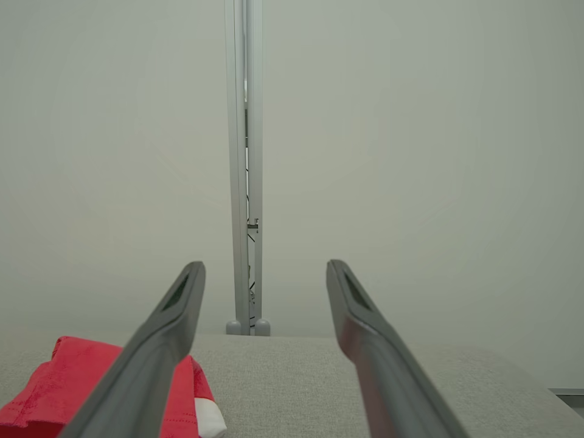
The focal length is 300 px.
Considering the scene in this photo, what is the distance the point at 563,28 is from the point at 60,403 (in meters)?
0.935

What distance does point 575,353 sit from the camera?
74.4 cm

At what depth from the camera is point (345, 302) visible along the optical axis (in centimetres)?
8.8

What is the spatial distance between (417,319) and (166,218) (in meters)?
0.632

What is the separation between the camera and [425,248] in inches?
27.39

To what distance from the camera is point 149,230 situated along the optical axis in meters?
0.671

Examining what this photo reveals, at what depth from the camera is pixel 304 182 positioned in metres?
0.670

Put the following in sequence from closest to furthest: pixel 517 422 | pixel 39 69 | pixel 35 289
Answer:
pixel 517 422, pixel 39 69, pixel 35 289

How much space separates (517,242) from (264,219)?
550 millimetres

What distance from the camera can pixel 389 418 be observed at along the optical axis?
60mm

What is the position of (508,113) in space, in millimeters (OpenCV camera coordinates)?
(432, -211, 633)

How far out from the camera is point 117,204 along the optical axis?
0.654 metres

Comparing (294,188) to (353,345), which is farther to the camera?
(294,188)

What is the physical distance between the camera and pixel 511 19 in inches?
23.42

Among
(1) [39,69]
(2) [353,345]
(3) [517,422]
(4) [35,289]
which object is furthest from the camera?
(4) [35,289]

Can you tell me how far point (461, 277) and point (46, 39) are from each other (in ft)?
3.429

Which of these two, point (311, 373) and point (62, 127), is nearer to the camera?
point (311, 373)

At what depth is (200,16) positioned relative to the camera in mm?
583

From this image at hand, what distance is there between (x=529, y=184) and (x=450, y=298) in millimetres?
292

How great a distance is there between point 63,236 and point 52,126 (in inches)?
10.11

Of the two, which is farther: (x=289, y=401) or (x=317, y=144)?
(x=317, y=144)

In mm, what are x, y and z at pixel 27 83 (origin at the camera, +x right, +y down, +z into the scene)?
(-581, -300, 585)

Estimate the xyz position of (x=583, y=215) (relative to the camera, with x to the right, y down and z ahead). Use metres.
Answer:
(0.610, -0.008, 0.671)
